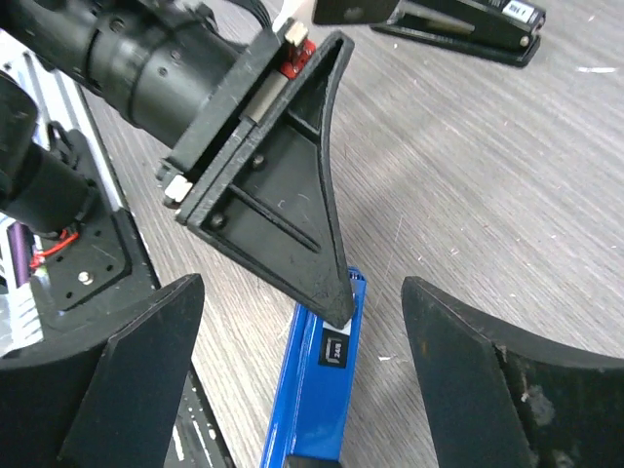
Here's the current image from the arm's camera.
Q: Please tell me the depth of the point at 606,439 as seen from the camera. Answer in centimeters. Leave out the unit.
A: 5.4
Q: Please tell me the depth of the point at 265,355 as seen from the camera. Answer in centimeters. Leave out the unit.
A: 26.2
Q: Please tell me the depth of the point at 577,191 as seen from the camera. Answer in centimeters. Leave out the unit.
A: 25.4
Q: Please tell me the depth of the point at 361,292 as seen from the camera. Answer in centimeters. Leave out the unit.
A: 17.8
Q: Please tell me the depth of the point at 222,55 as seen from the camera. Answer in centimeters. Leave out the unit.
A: 16.5
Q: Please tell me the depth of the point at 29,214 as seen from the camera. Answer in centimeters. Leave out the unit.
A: 30.8
